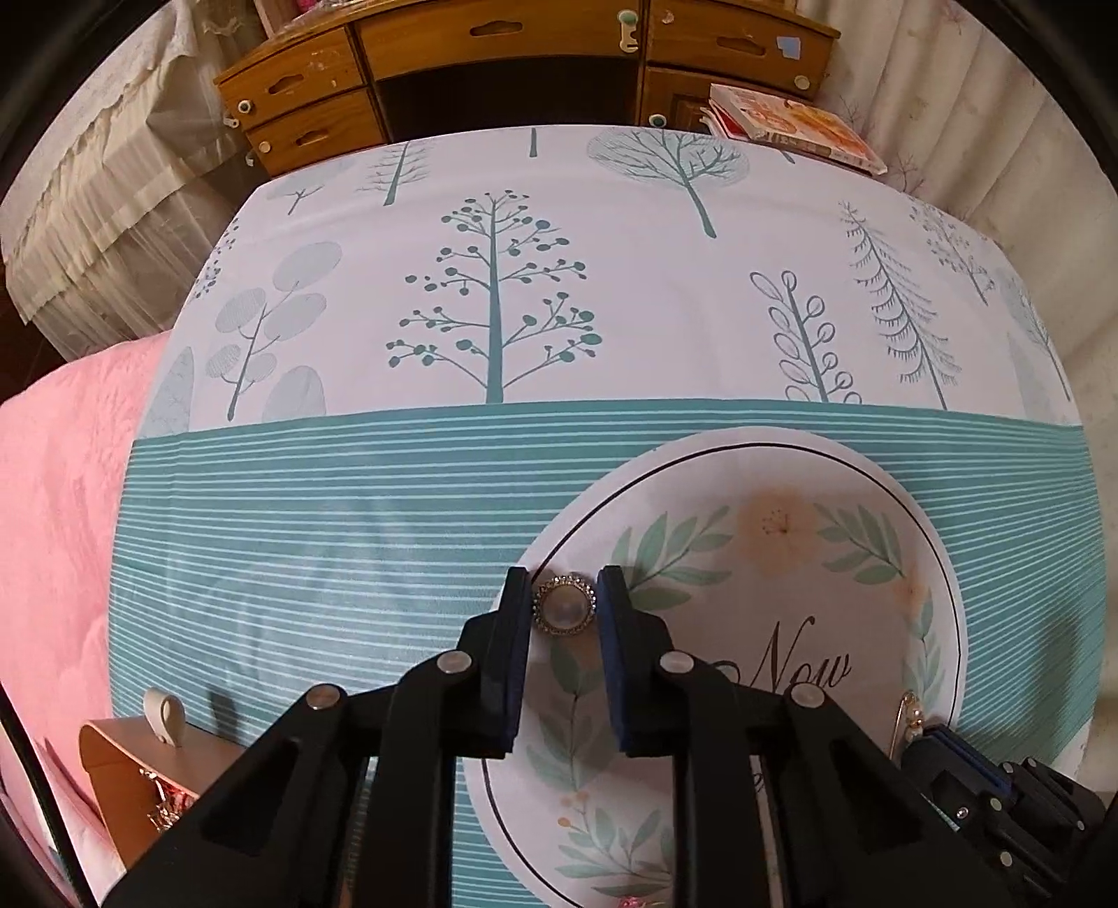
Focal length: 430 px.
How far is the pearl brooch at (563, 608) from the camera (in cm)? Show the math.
Physical size ≈ 1.9 cm
Endpoints: (561, 574), (566, 636)
Size in pixels = √((566 - 561)² + (636 - 574)²) = 62 px
Depth = focal length × physical size / size in pixels = 430 × 1.9 / 62 = 13.2 cm
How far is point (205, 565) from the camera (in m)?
0.134
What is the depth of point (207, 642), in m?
0.124
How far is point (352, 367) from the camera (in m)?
0.156
